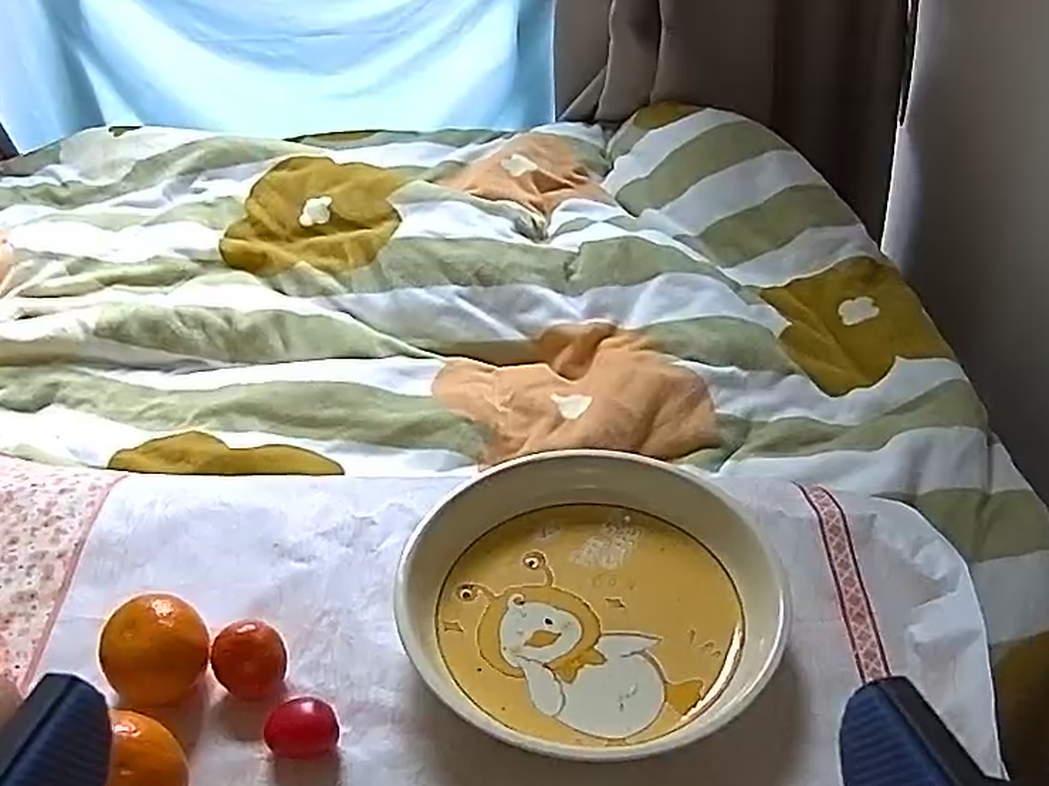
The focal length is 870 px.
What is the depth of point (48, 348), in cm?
95.1
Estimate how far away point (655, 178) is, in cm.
118.9
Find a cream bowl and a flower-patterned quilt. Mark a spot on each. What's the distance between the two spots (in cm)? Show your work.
Cream bowl: at (575, 477), depth ≈ 50.0 cm
Flower-patterned quilt: at (662, 285), depth ≈ 95.1 cm
Gap across the image ≈ 24.8 cm
Depth gap = 95.1 − 50.0 = 45.1 cm
Straight-line distance = √(gap across the image² + depth gap²) = √(24.8² + 45.1²) = 51.5 cm
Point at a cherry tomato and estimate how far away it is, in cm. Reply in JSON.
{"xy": [298, 727], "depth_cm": 38.0}
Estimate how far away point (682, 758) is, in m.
0.38
